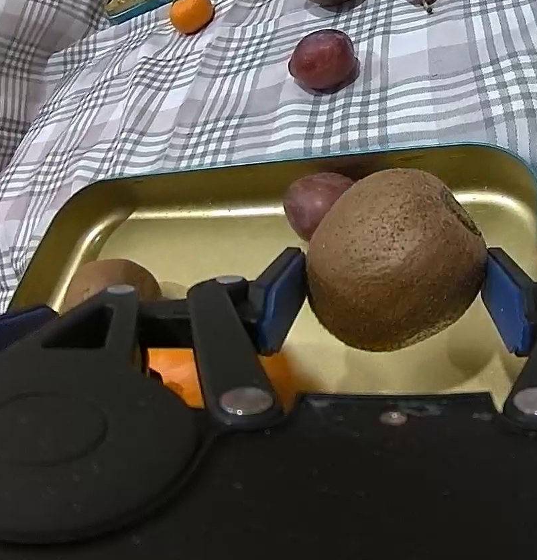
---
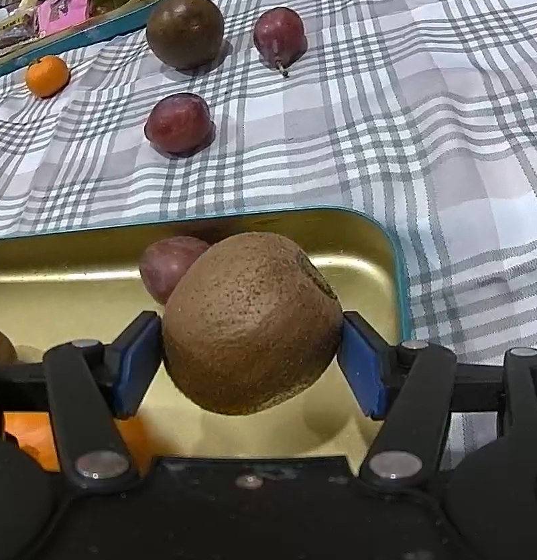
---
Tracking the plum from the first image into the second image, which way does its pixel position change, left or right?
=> left
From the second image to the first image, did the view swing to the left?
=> yes
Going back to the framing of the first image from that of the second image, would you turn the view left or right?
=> left
